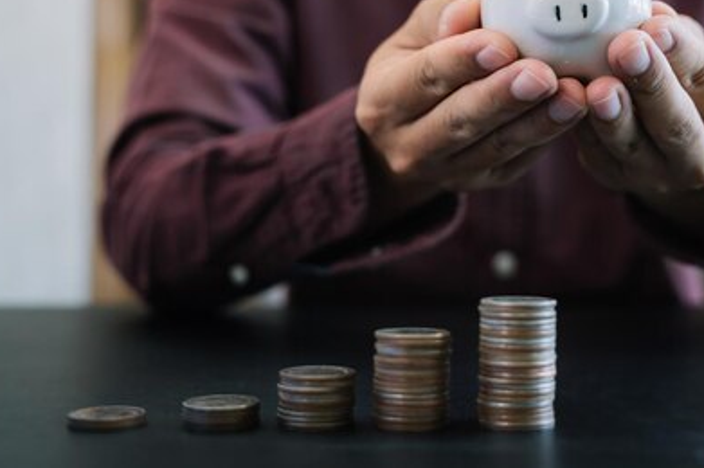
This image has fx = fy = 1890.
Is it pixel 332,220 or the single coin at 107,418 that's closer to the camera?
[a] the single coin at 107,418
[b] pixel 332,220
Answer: a
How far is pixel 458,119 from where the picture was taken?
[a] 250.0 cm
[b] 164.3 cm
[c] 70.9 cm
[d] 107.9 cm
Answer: c
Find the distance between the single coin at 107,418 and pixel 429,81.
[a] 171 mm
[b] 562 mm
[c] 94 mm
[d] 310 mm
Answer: a
